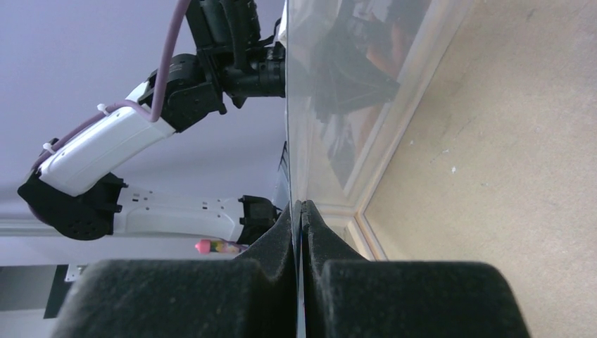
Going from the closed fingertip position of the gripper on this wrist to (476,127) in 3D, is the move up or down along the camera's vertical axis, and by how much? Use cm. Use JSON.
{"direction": "up", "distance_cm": 5.8}

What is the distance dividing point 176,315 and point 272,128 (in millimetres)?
784

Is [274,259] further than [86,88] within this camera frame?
No

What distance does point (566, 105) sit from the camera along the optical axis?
0.680 feet

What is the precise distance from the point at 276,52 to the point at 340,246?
0.29 meters

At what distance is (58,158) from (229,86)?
0.23 metres

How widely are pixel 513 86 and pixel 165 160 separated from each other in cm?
74.6

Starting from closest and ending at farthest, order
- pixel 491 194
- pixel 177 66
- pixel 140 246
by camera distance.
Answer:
pixel 491 194
pixel 177 66
pixel 140 246

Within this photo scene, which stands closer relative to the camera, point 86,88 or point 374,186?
point 374,186

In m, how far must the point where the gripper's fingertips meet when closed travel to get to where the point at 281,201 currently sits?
0.72

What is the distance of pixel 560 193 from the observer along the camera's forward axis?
8.13 inches

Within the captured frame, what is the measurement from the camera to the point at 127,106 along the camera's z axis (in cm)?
34.3

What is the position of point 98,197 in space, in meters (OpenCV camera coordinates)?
(-0.293, 0.033, 0.430)

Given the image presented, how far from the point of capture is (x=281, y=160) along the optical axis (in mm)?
862

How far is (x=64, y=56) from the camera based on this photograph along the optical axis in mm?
599

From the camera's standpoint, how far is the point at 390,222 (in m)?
0.38

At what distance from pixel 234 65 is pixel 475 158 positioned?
25.7cm

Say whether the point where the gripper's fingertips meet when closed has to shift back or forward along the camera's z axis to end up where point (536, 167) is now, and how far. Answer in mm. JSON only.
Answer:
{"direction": "forward", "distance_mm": 73}

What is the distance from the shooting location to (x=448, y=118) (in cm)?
30.4

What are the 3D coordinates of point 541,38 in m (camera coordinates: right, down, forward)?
(0.177, -0.101, 0.226)

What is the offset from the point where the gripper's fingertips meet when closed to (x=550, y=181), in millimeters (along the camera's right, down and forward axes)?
(175, -10, 64)

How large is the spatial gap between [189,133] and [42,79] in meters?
0.30

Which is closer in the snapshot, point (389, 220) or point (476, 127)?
point (476, 127)

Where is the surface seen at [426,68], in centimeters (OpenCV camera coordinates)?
(13.2, -11.4, 33.0)

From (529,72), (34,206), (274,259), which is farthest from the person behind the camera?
(34,206)

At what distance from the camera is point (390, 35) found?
1.068 feet

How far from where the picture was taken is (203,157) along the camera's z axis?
31.33 inches
